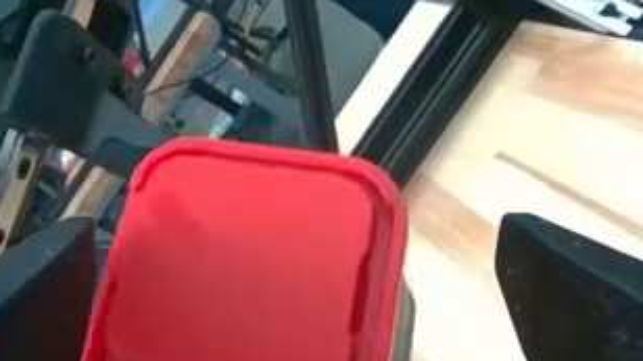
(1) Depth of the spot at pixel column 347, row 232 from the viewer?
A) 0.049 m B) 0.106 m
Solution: B
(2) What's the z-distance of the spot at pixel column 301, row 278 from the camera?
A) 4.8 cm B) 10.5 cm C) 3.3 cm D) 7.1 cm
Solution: B
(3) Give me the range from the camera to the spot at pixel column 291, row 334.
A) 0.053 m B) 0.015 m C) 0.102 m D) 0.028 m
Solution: C
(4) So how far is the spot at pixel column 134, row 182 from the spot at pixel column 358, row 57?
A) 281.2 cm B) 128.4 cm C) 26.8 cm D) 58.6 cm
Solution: A
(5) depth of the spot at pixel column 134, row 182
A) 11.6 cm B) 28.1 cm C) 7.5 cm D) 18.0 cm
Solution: A
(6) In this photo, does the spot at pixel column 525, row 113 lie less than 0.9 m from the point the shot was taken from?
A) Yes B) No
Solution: A
